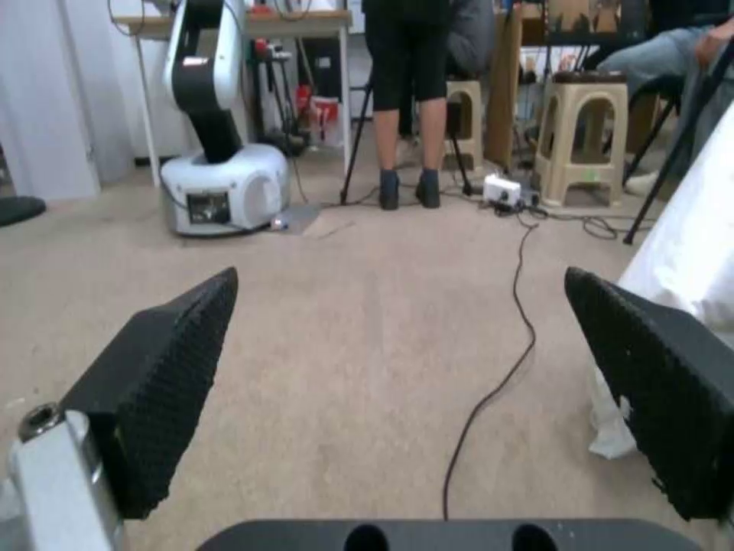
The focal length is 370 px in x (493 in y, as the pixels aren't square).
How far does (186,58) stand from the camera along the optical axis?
4.761ft

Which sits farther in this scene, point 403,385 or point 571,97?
point 571,97

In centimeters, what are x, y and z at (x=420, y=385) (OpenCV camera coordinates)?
(12.1, 18.9, 84.6)

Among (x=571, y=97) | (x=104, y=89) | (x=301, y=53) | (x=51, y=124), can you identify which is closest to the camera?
(x=571, y=97)

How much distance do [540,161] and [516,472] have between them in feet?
4.823

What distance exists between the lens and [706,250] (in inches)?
20.17

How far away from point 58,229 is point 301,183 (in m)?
1.214

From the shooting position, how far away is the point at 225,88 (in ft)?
4.799

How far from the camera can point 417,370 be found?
34.95 inches

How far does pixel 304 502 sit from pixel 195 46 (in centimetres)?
144.0

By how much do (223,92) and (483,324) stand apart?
118.0cm

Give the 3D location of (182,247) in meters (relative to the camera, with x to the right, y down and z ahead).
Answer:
(-0.771, -0.083, 1.544)

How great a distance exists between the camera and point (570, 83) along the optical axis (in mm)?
1673

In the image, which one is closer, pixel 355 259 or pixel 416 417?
pixel 416 417

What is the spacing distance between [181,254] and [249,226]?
0.914ft

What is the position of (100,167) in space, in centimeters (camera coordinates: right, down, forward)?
(-178.9, -53.7, 247.4)

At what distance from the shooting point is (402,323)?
1039 mm

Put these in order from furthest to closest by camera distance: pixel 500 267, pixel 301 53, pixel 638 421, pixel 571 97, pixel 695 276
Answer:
pixel 301 53 > pixel 571 97 > pixel 500 267 > pixel 695 276 > pixel 638 421

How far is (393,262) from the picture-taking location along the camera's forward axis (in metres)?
1.335

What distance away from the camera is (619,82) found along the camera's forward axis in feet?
5.367

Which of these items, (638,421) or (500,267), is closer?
(638,421)

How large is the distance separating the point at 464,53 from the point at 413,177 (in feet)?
2.112

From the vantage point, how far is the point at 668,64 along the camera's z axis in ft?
5.485
